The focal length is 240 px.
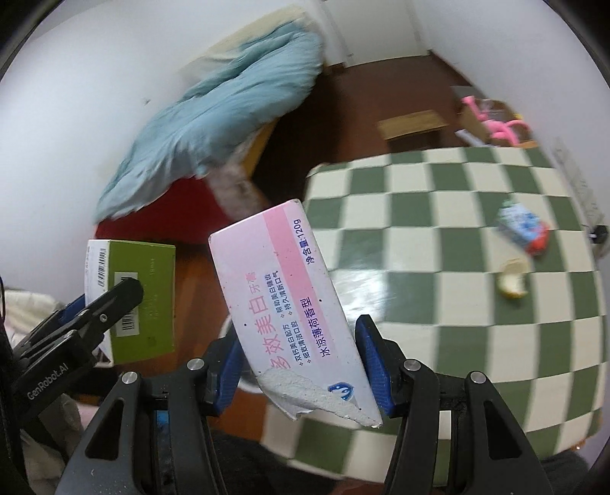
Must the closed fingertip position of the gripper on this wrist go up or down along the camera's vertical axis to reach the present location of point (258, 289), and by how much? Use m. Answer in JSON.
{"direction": "up", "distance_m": 0.024}

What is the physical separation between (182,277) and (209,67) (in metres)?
2.388

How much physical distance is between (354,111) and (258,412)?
177.2 centimetres

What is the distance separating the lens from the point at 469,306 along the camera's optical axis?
25.5 cm

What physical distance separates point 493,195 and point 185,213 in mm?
1080

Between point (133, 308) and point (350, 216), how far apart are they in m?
0.358

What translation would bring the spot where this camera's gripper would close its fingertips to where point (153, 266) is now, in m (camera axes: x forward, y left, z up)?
(0.010, 0.104, 0.031)

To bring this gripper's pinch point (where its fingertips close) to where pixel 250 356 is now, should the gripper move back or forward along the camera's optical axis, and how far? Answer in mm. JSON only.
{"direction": "back", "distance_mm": 40}

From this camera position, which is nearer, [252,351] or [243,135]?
[252,351]

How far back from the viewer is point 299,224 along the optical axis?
0.096 metres

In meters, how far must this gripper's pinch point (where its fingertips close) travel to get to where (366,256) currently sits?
0.251

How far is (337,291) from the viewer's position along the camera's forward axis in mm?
351

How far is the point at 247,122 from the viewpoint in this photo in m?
0.672

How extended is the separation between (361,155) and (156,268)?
118.2 centimetres

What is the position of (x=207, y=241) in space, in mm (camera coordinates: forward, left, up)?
(1135, 489, 87)

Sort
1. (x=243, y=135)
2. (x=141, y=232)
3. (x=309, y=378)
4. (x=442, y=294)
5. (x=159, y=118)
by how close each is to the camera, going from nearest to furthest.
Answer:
(x=309, y=378) → (x=442, y=294) → (x=243, y=135) → (x=141, y=232) → (x=159, y=118)

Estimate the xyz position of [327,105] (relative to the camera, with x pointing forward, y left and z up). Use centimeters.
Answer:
(154.3, -18.6, 119.0)

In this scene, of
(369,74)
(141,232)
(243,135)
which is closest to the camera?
(243,135)

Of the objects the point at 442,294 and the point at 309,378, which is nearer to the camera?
the point at 309,378

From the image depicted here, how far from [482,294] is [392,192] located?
23.2 centimetres

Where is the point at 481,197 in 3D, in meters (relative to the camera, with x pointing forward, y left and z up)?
(0.308, -0.304, 0.106)

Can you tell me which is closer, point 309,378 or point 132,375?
point 132,375

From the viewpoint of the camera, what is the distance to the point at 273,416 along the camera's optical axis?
29.6 cm

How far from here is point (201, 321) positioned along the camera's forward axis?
1049 mm

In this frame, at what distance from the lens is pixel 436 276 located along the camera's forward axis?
295 mm

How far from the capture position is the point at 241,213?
2.787 feet

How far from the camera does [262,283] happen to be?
93 millimetres
